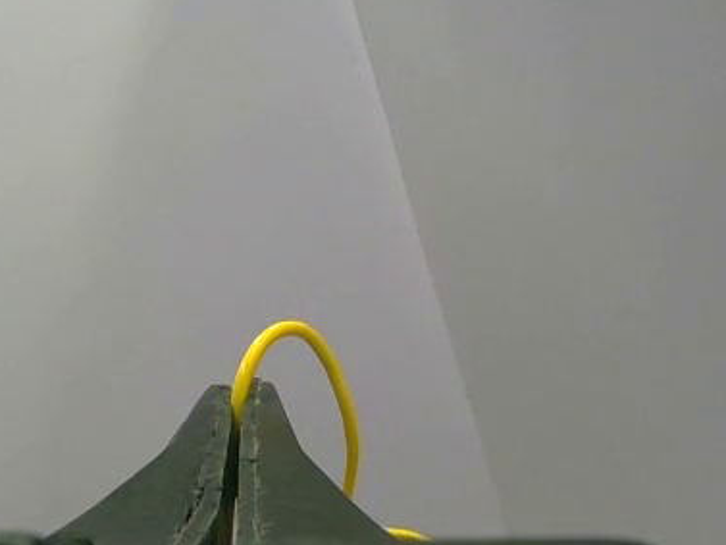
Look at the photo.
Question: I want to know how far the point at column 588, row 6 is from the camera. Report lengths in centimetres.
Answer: The depth is 62.0 cm.

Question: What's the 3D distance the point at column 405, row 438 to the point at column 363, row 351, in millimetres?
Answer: My estimate is 114 mm.

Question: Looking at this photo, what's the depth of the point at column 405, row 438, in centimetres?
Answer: Roughly 87.7 cm from the viewpoint.

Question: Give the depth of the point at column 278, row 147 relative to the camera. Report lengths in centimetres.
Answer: It's about 82.6 cm away.

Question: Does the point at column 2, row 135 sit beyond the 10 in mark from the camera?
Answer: Yep.

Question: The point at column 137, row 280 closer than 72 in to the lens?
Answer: Yep.

